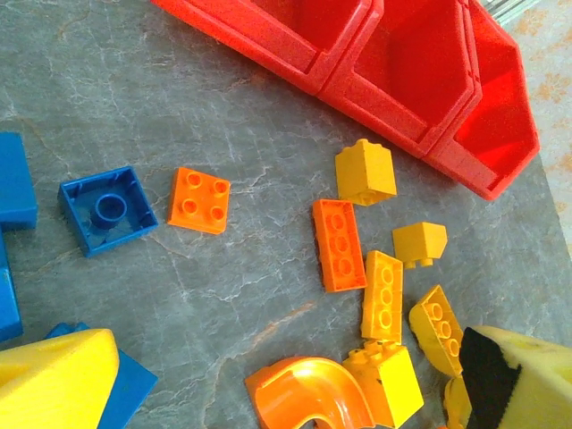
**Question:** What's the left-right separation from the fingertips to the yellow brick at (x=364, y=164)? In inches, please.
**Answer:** Probably 2.2 in right.

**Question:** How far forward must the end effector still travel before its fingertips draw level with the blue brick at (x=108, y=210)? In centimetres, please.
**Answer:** Still 7.9 cm.

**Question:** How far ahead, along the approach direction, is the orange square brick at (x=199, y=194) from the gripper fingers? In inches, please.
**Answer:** About 4.4 in, forward only.

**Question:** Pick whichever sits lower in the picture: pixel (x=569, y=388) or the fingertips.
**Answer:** Pixel (x=569, y=388) is lower in the picture.

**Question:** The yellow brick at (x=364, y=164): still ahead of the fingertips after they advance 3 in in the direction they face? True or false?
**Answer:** true

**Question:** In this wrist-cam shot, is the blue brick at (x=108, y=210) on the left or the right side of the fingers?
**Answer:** The blue brick at (x=108, y=210)? left.

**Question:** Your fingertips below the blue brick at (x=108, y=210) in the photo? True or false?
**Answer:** True.

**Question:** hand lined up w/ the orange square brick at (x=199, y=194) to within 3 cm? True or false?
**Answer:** false

